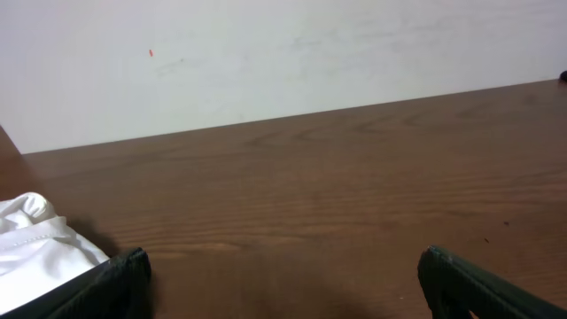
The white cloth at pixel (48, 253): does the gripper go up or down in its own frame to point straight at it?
Down.
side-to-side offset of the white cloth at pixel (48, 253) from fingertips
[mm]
Left: 177 mm.
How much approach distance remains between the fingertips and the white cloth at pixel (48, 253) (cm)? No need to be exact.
9 cm.
